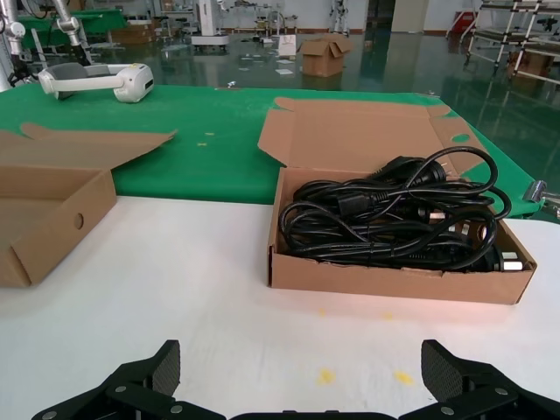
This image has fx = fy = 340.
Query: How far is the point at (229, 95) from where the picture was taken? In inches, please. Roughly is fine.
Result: 35 inches.
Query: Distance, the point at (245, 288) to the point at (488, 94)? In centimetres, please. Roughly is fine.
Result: 435 centimetres.
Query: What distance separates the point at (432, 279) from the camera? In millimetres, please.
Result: 308 millimetres.
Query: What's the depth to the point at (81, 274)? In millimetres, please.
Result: 355 millimetres.
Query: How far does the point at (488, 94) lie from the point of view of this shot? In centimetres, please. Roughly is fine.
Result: 375 centimetres.
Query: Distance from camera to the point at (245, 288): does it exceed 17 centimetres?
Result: Yes.
